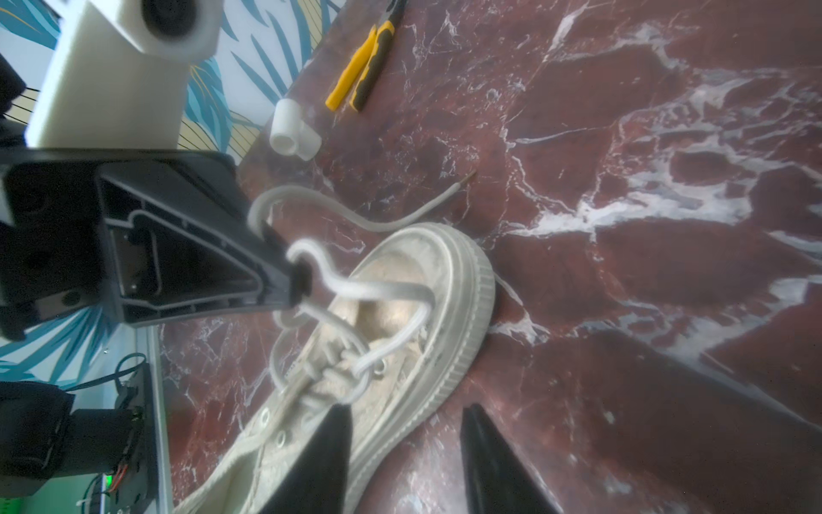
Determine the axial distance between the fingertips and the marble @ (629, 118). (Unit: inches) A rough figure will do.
About 5 in.
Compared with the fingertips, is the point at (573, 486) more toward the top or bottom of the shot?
Bottom.
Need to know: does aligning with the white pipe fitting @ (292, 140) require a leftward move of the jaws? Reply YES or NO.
YES.
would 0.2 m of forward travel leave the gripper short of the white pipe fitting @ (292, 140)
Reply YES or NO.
YES.
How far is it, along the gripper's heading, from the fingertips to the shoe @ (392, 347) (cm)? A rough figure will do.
About 5 cm.
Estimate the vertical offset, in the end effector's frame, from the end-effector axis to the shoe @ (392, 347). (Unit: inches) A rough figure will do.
Down 1 in.
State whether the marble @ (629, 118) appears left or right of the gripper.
Right.
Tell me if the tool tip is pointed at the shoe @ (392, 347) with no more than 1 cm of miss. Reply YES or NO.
NO.
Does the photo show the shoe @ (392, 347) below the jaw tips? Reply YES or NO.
NO.
